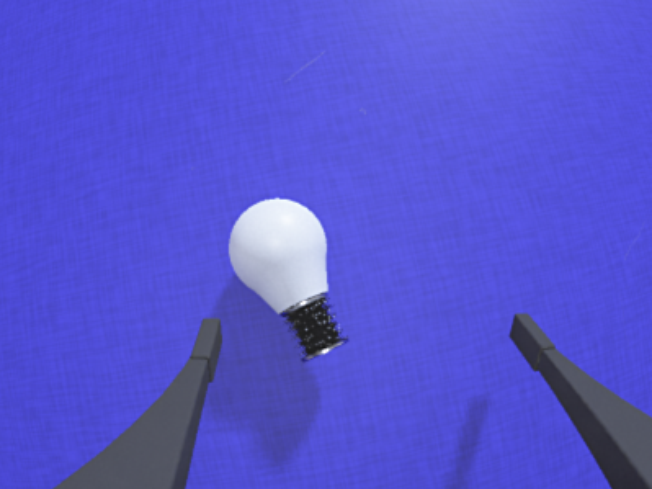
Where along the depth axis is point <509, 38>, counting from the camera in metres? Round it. 0.18 metres
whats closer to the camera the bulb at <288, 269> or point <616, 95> The bulb at <288, 269>
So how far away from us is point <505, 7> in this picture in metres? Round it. 0.19 metres
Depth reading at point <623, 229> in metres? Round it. 0.17 metres
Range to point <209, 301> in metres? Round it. 0.16 metres
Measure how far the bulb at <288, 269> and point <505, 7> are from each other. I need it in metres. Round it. 0.16 metres
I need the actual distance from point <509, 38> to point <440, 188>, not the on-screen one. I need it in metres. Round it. 0.08 metres
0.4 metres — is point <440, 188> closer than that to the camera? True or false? True
